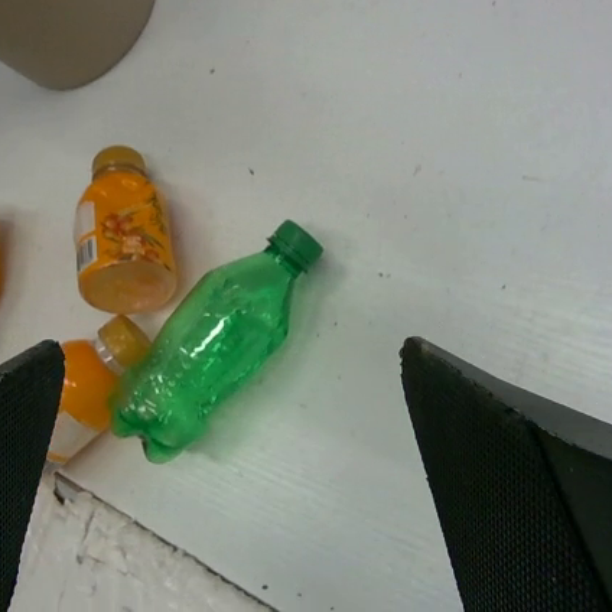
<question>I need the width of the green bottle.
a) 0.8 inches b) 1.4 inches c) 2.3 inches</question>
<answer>c</answer>
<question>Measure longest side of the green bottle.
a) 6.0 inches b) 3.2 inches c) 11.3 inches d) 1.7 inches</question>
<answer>a</answer>
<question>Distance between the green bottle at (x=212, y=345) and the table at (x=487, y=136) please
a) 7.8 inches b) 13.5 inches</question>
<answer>a</answer>
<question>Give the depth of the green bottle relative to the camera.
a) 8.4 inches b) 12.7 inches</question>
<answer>b</answer>
